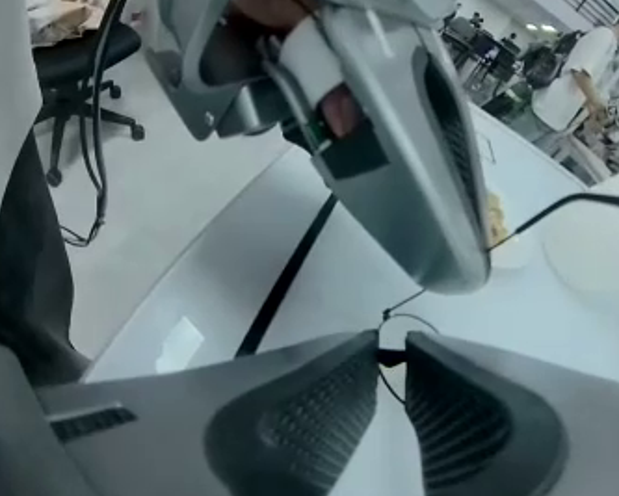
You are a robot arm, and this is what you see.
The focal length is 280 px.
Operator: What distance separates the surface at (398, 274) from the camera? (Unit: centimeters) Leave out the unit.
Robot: 17.0
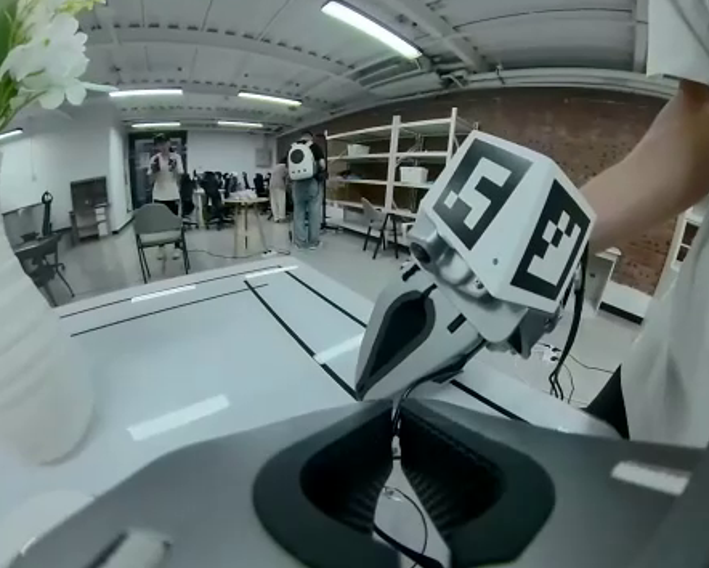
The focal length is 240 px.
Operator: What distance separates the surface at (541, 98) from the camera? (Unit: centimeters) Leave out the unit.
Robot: 200.3
